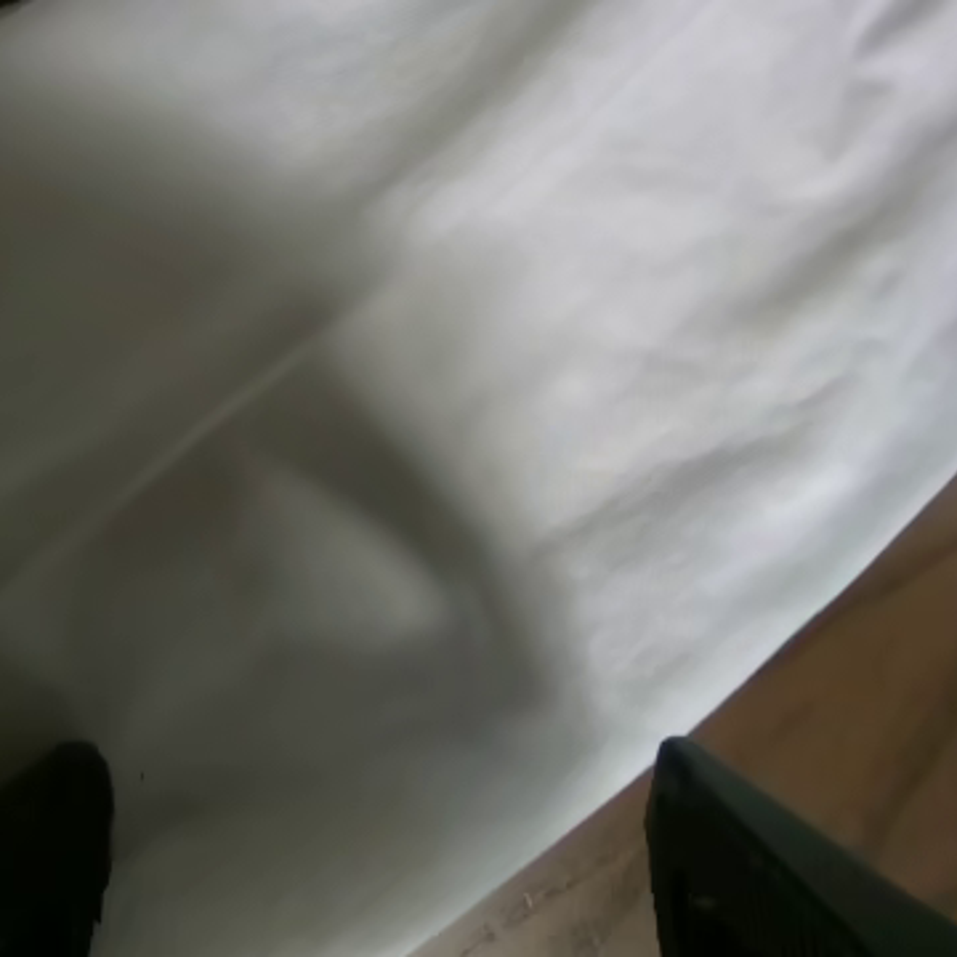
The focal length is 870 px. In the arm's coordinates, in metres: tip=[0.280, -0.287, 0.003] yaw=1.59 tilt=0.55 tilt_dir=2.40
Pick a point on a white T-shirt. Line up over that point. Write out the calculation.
White T-shirt: pixel (431, 317)
Going straight down, the gripper lands at: (308, 745)
Offset right in the image ~ 0.016 m
Offset up in the image ~ 0.054 m
Image right, in the arm's axes = (cos(yaw), sin(yaw)) = (cos(1.59), sin(1.59)) = (-0.019, 1.000)
Image up, in the arm's axes = (-sin(yaw), cos(yaw)) = (-1.000, -0.019)
Move = offset right * image right + offset up * image up = 0.016 * (-0.019, 1.000) + 0.054 * (-1.000, -0.019) = (-0.054, 0.015) m
Goal = tip + move = (0.280, -0.287) + (-0.054, 0.015) = (0.226, -0.272) m
Length of the move = sqrt((-0.054)**2 + 0.015**2) = 0.056 m
Lined up to begin with (within 0.02 m)? 0.056 >= 0.02, so no
